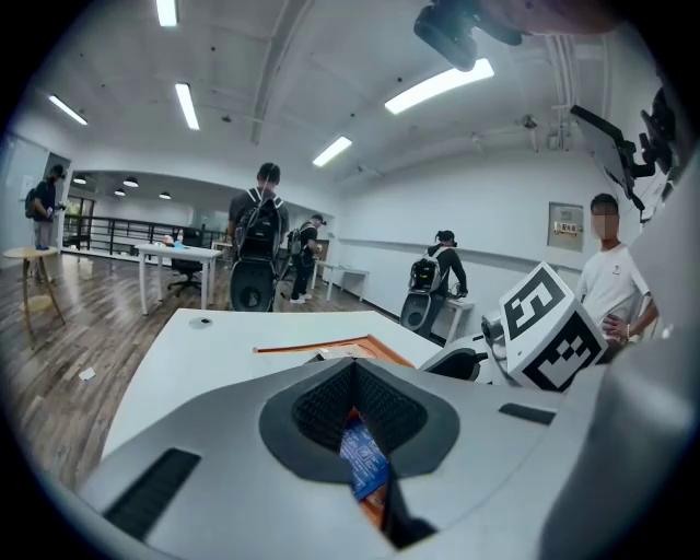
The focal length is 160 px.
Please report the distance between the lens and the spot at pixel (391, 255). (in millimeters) 3284 mm.
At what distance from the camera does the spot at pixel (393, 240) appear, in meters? 3.193 m.
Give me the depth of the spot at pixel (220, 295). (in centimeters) 219.3 cm.
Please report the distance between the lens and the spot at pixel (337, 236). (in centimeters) 481.1 cm.
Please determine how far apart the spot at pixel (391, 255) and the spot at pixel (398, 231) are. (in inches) 19.9 in.
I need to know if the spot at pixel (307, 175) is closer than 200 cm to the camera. No.
